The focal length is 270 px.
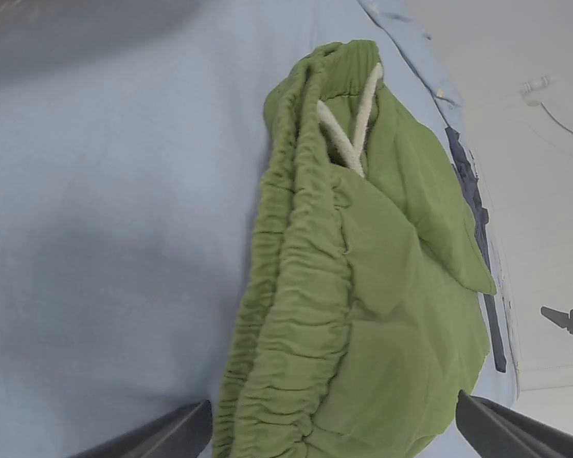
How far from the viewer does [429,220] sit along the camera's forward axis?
0.615 ft

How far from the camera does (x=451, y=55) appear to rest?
1.41 m

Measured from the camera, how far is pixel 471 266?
352 millimetres

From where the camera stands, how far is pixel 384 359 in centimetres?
8.6

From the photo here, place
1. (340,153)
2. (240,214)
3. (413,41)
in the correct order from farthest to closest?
(413,41), (340,153), (240,214)

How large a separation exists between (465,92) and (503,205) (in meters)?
0.77

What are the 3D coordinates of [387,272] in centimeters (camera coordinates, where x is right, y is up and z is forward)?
(4.0, -1.7, 10.1)

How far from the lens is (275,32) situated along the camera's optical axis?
185 millimetres

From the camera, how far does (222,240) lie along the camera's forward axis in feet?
0.35

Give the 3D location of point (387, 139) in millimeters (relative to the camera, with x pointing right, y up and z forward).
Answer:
(59, 56, 152)

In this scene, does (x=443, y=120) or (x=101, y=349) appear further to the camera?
(x=443, y=120)

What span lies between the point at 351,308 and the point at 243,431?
0.06 meters

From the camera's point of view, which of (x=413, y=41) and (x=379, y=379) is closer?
(x=379, y=379)

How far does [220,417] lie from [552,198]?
1272 millimetres

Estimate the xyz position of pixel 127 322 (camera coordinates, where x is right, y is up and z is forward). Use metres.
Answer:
(-0.050, -0.026, 0.074)

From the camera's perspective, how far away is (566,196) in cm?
69.7

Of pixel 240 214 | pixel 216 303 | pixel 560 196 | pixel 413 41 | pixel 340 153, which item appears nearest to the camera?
pixel 216 303

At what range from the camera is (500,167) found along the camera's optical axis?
3.151 feet

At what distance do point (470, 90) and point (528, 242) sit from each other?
96.5cm

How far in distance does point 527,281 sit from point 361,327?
1.09 m

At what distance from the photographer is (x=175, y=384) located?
0.07 meters

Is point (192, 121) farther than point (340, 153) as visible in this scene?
No

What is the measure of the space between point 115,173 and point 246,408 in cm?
8.7
